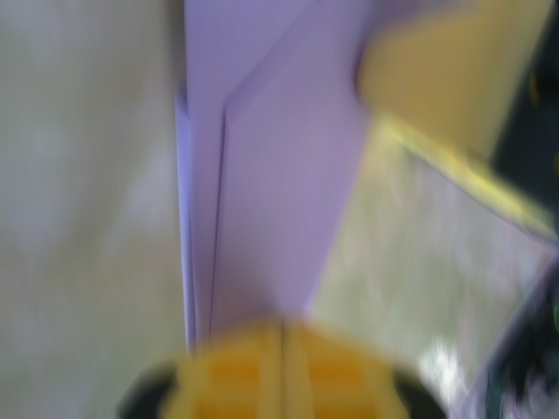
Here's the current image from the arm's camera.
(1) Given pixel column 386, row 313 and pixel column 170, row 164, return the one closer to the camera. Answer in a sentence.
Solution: Pixel column 170, row 164 is closer to the camera.
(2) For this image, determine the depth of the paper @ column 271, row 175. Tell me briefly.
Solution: Close to 7.9cm.
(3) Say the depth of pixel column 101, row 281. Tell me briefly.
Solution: Estimated at 6.2cm.
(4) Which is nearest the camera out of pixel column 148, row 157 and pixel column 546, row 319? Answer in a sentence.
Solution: Pixel column 148, row 157 is closer to the camera.
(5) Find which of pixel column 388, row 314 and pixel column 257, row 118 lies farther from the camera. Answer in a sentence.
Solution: It would be pixel column 388, row 314.
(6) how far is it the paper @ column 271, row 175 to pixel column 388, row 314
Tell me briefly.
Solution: roughly 8.8cm
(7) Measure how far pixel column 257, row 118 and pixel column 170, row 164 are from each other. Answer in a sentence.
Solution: They're about 2.1cm apart.
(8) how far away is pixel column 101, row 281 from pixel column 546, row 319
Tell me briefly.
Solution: Straight line: 39.0cm.
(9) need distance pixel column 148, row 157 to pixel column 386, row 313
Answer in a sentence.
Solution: That's roughly 11.1cm.
